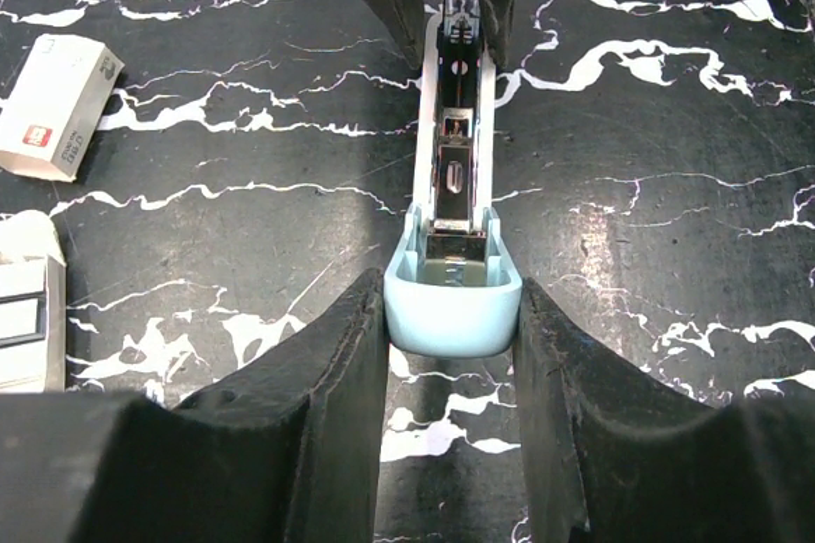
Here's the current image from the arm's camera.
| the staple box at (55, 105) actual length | 6 cm. |
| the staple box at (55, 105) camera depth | 23 cm. |
